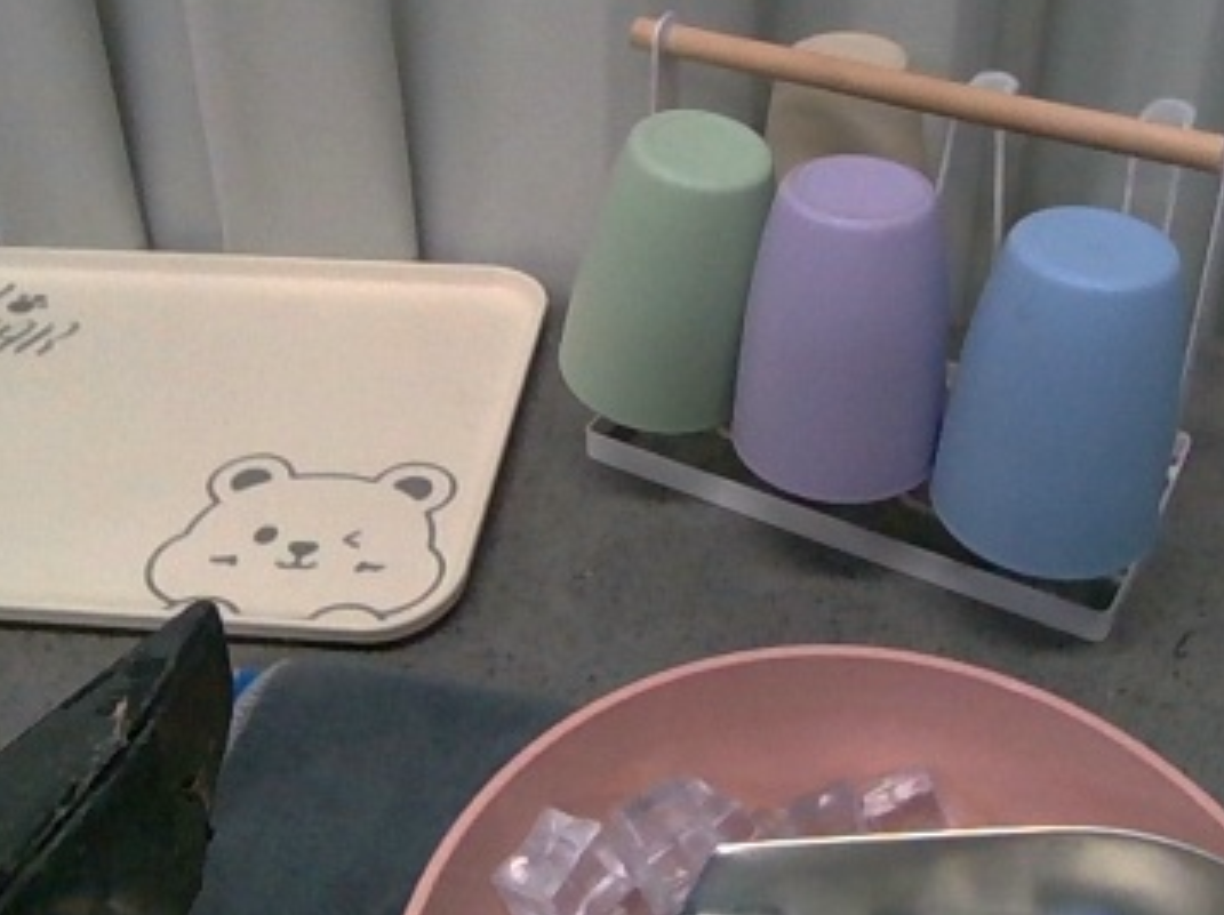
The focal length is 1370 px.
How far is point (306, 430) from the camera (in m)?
0.62
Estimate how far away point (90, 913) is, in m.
0.08
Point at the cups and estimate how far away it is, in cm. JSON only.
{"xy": [852, 334], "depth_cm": 45.6}
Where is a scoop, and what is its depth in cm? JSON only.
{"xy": [1164, 892], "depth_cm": 28.8}
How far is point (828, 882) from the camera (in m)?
0.31
